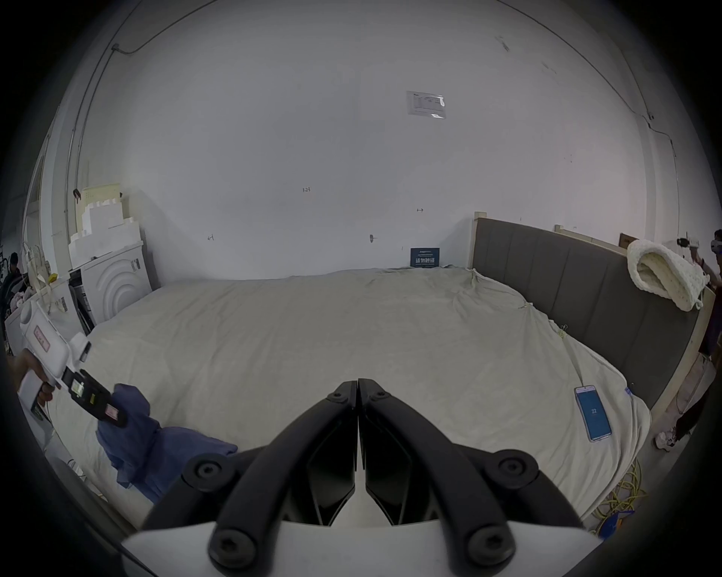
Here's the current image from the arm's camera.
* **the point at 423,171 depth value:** 102 cm
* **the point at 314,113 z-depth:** 86 cm
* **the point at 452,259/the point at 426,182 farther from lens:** the point at 452,259
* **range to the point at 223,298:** 86 cm
